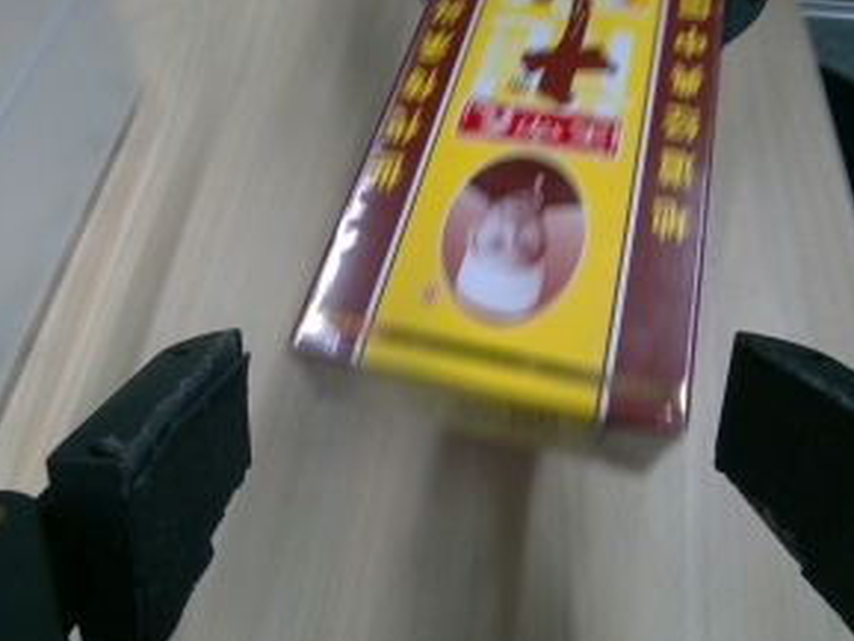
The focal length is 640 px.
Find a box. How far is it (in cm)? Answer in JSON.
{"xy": [503, 290], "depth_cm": 10.2}
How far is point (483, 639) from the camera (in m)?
0.138
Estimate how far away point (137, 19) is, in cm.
23.8
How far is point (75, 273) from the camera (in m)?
0.183
